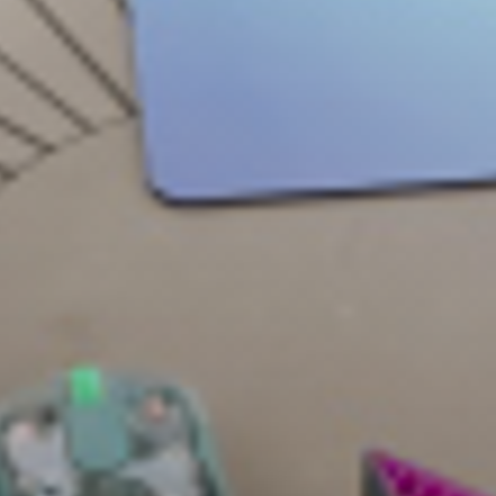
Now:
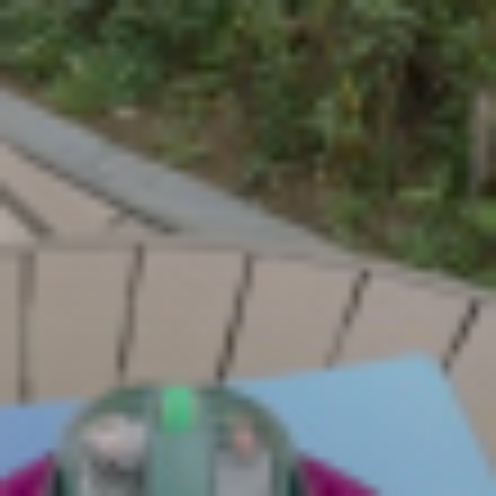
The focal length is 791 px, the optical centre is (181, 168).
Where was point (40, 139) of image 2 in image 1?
hidden
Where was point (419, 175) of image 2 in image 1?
hidden
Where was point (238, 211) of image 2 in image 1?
hidden
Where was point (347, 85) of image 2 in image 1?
out of view
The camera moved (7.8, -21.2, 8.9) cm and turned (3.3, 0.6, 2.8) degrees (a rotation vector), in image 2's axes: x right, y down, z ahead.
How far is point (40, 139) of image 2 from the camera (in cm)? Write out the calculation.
In image 1: hidden, so can't triangulate
Estimated depth ≈ 206.2 cm
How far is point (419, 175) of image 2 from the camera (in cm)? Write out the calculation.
In image 1: hidden, so can't triangulate
Estimated depth ≈ 165.6 cm
